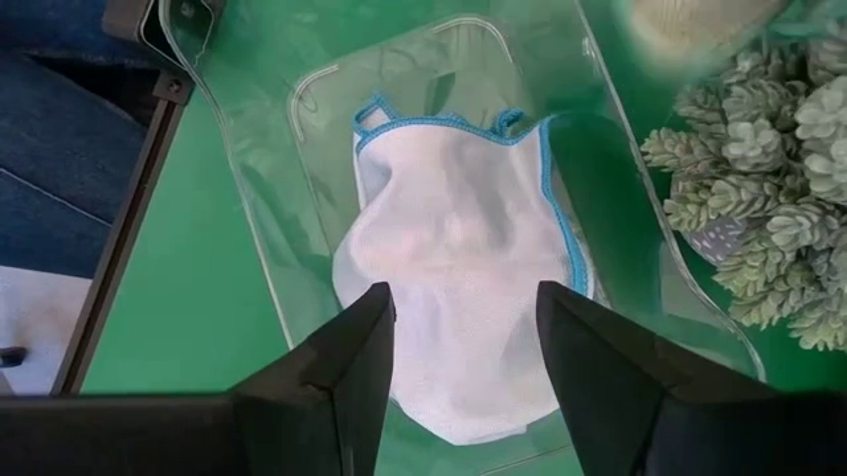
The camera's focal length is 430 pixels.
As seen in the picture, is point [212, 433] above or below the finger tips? Below
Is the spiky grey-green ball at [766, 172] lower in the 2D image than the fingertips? No
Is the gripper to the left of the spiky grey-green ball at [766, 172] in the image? Yes
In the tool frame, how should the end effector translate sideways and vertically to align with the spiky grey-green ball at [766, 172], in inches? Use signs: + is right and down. (4.7, -0.9)
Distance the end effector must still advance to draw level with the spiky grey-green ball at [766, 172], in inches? 2.5
